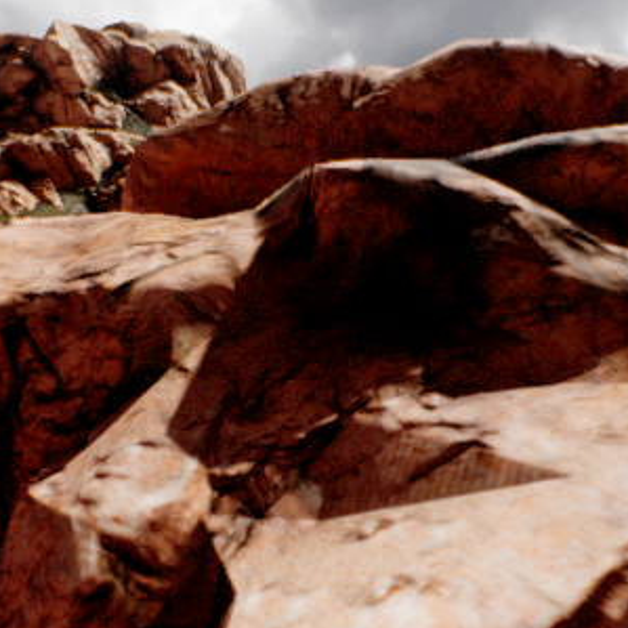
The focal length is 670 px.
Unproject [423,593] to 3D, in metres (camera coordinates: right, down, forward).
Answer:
(1.23, 3.18, 7.50)

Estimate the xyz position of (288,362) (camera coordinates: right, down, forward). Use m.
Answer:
(-0.55, 1.05, 14.22)

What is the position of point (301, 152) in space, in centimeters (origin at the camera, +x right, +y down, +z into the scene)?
(-45, -544, 2311)

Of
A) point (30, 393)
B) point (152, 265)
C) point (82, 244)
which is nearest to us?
point (30, 393)

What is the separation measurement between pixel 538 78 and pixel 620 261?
26.5 ft

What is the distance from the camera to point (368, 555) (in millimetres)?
9184

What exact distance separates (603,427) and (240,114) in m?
18.0

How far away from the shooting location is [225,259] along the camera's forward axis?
651 inches

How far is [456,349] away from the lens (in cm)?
1314

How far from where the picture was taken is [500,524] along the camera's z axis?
8583 mm

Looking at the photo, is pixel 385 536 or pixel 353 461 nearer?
pixel 385 536

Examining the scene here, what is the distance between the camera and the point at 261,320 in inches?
614

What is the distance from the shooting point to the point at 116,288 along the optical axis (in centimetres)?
1555

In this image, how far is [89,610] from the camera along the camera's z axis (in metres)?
9.73

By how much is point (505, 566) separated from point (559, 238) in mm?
8354

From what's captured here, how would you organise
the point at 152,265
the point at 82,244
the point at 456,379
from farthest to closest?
the point at 82,244 → the point at 152,265 → the point at 456,379

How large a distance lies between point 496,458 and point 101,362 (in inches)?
344

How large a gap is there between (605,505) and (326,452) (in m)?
4.84

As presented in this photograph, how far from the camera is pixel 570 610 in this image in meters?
6.84

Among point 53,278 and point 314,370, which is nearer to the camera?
point 314,370

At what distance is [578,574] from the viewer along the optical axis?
7.29m

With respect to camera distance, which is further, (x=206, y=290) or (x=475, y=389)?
(x=206, y=290)

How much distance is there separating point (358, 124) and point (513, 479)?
15018 mm
